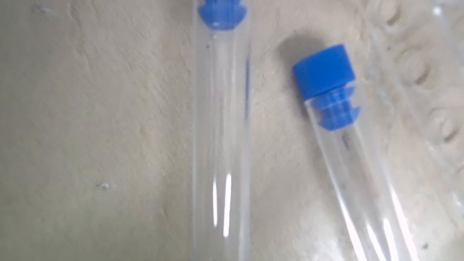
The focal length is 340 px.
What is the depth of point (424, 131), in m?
0.106
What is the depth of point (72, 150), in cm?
10.6
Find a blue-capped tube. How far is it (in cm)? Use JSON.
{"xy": [383, 245], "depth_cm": 10.7}
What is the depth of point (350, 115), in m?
0.100
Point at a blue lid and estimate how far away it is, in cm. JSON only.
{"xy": [322, 71], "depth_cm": 9.5}
